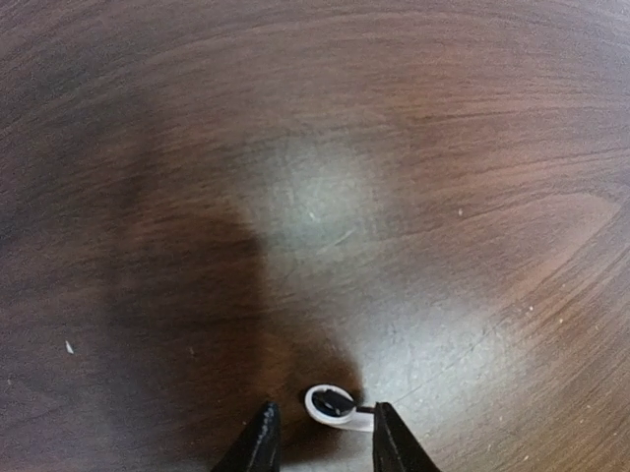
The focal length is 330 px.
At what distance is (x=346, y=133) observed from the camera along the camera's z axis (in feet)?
0.332

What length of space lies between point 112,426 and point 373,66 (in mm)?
155

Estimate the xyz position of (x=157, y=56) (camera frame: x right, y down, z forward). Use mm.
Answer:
(-56, -64, 90)

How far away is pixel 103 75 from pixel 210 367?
0.105m

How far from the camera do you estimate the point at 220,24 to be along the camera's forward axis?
9.4 centimetres

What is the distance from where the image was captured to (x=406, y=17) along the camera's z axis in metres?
0.106

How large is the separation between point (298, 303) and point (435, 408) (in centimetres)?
6.5

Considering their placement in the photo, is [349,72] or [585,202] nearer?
[349,72]

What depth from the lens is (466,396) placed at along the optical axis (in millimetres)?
110

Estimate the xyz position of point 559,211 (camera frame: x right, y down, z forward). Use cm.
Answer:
(10.2, -1.5, 11.8)

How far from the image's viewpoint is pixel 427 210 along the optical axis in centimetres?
10.6

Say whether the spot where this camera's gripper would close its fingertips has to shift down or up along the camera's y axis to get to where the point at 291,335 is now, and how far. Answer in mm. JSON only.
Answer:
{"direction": "up", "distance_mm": 25}

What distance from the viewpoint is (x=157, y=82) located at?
0.296ft

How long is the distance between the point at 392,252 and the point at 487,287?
0.041 metres

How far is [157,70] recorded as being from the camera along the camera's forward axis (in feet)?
0.296

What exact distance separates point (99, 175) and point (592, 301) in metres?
0.211

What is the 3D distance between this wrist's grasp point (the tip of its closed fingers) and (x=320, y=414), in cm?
0.2

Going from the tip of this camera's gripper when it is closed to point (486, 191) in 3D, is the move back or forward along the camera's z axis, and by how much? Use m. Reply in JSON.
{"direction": "forward", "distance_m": 0.018}

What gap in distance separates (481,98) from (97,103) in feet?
0.460

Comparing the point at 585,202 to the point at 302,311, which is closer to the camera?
the point at 302,311

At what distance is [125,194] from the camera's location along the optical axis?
89 millimetres

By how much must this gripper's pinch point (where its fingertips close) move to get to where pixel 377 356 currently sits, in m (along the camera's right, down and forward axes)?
(0.017, -0.017, 0.010)

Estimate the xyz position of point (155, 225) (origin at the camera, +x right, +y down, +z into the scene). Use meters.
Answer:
(-0.051, -0.006, 0.091)

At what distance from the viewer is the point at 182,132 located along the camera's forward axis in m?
0.092
